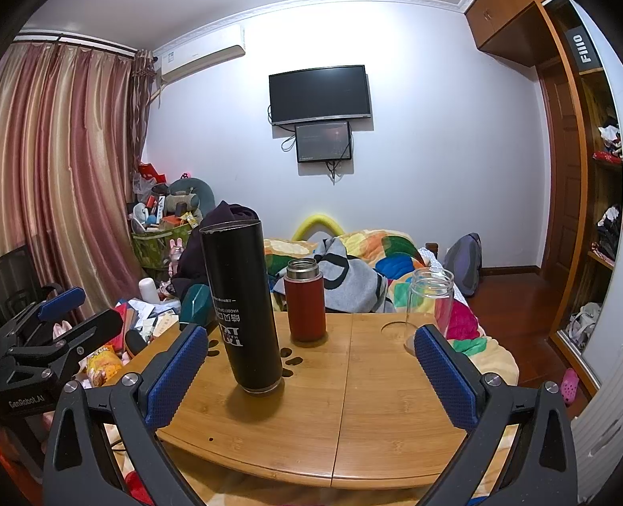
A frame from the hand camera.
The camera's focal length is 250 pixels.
Please estimate how far point [288, 116] lies from point [389, 87]. [metres] Round it. Return JSON.
Answer:
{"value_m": 0.8}
Find the red flask and give the pixel. Return JSON.
Answer:
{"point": [305, 301]}
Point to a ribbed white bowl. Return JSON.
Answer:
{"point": null}
